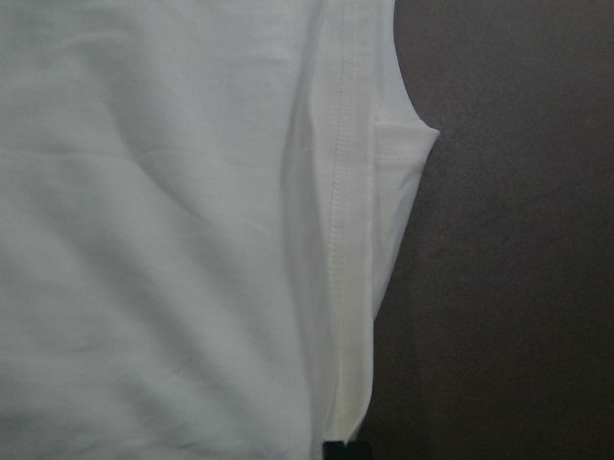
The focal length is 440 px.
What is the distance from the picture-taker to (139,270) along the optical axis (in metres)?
0.20

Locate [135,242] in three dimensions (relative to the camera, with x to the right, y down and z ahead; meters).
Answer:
(-0.080, 0.007, 0.205)

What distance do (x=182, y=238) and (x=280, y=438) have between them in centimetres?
9.7

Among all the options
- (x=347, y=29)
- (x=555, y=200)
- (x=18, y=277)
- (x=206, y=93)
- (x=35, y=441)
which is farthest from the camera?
(x=347, y=29)

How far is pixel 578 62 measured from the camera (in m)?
0.26

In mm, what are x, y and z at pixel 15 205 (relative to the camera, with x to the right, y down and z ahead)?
(-138, -11, 209)

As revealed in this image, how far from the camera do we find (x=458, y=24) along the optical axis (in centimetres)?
27.6

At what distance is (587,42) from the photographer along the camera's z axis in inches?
10.69

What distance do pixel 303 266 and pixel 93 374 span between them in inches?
3.83

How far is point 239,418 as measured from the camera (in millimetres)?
174

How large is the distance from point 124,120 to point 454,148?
176 millimetres

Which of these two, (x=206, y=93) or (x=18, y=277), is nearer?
(x=18, y=277)

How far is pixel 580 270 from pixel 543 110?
0.10 meters

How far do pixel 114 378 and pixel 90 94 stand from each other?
154 mm

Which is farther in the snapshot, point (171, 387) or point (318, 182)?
point (318, 182)

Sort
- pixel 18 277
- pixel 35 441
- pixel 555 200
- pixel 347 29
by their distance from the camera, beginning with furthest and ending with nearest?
1. pixel 347 29
2. pixel 555 200
3. pixel 18 277
4. pixel 35 441

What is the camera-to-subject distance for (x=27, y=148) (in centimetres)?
22.4

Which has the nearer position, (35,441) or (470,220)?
(35,441)

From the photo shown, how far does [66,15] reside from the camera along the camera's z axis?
0.27m

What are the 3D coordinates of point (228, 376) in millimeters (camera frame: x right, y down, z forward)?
(-32, 60, 181)

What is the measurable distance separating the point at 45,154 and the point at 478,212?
218 millimetres

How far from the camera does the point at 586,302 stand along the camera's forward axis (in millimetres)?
199

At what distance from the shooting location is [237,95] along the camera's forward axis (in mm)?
244
